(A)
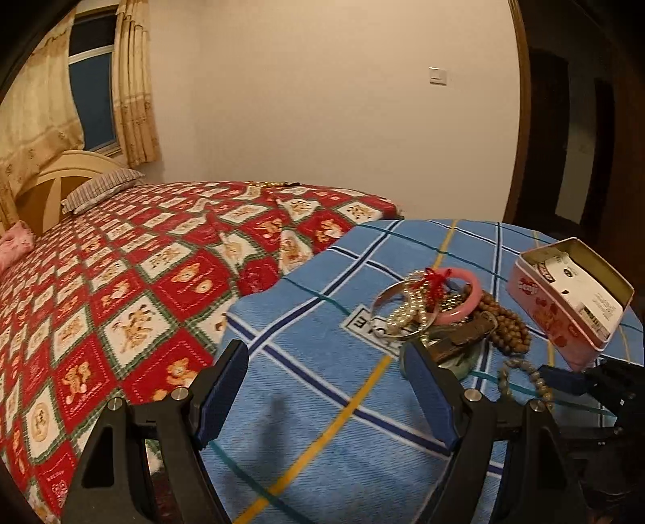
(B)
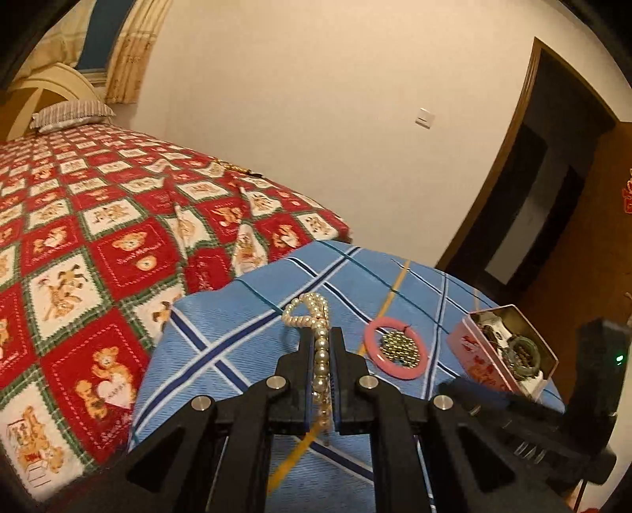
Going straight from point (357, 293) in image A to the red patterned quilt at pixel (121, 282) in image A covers 319 millimeters.
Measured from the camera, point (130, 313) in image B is 149 millimeters away.
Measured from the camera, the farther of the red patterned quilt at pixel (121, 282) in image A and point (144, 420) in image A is the red patterned quilt at pixel (121, 282) in image A.
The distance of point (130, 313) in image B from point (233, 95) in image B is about 1720 millimeters.
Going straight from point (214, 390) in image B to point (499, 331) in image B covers 431 millimeters.
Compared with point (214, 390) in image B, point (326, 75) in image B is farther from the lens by 927 millimeters.
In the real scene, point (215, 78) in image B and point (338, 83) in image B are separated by 947 millimeters, point to point.
